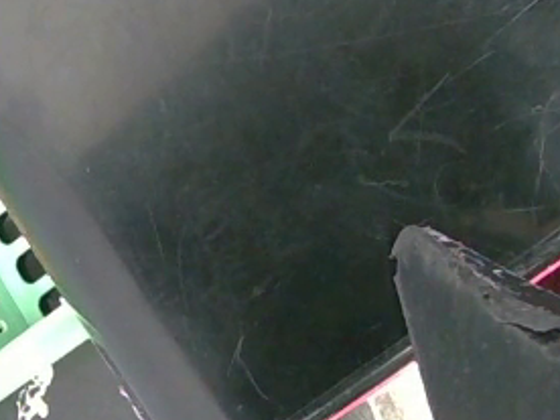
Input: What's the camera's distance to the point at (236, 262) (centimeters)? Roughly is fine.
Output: 17 centimeters
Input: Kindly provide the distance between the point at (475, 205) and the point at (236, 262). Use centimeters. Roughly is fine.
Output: 5 centimeters
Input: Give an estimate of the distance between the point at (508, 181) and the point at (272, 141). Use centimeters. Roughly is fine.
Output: 5 centimeters
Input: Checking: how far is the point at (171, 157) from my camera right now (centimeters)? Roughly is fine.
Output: 18 centimeters
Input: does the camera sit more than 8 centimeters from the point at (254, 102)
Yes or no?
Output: Yes
